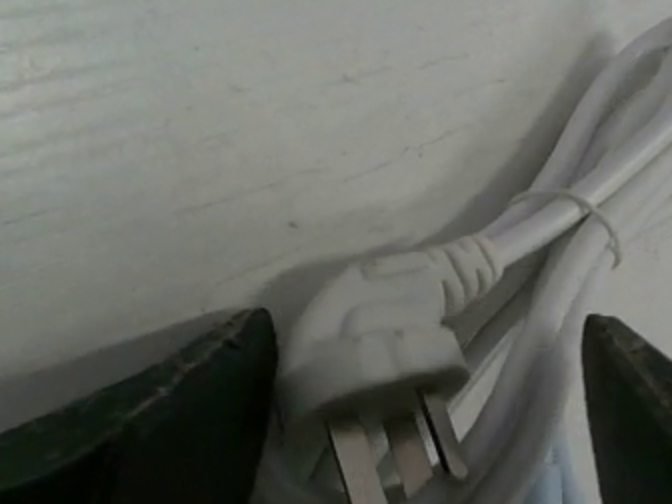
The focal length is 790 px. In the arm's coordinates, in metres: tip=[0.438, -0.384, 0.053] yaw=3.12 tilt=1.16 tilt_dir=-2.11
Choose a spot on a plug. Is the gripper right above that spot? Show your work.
Plug: pixel (377, 365)
Spot straight below the gripper: (424, 331)
Error right in the image ≈ -0.020 m
Error up in the image ≈ -0.003 m
Image right, in the arm's axes = (cos(yaw), sin(yaw)) = (cos(3.12), sin(3.12)) = (-1.000, 0.022)
Image up, in the arm's axes = (-sin(yaw), cos(yaw)) = (-0.022, -1.000)
Move = error right · image right + error up · image up = -0.020 · (-1.000, 0.022) + (-0.003) · (-0.022, -1.000) = (0.020, 0.003) m
Target = tip + move = (0.438, -0.384) + (0.020, 0.003) = (0.458, -0.381) m
Distance to move = √(0.020² + 0.003²) = 0.02022 m
Lined up (within 0.02 m)? 0.02022 ≥ 0.02, so no
